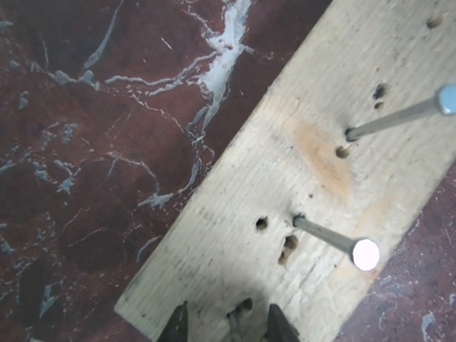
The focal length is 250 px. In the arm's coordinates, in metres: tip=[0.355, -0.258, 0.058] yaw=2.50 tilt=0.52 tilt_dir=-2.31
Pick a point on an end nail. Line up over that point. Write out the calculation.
End nail: at (238, 340)
Spot straight below the gripper: (227, 311)
Offset right in the image ≈ 0.003 m
Offset up in the image ≈ -0.004 m
Image right, in the arm's axes = (cos(yaw), sin(yaw)) = (cos(2.50), sin(2.50)) = (-0.801, 0.598)
Image up, in the arm's axes = (-sin(yaw), cos(yaw)) = (-0.598, -0.801)
Move = offset right × image right + offset up × image up = 0.003 × (-0.801, 0.598) + (-0.004) × (-0.598, -0.801) = (0.000, 0.005) m
Goal = tip + move = (0.355, -0.258) + (0.000, 0.005) = (0.355, -0.253) m
Length of the move = √(0.000² + 0.005²) = 0.005 m
Already lined up (within 0.02 m)? 0.005 < 0.02, so yes
